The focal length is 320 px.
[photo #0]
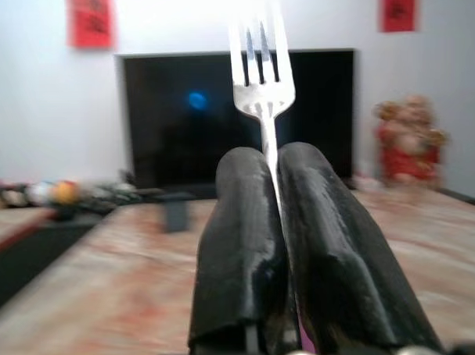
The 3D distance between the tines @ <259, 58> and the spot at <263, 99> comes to 0.019 metres.
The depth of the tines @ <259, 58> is 0.124 metres.
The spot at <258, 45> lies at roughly 0.127 metres from the camera.
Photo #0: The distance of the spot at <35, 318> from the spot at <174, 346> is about 0.188 metres.
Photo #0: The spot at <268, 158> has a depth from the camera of 0.101 metres.
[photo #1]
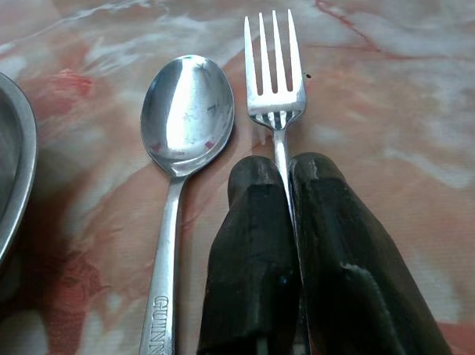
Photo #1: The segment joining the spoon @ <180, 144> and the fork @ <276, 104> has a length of 0.043 metres.
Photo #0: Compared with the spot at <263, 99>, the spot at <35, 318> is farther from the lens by 0.266 metres.
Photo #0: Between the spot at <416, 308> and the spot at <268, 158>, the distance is 0.056 metres.
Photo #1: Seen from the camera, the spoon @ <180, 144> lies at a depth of 0.121 metres.
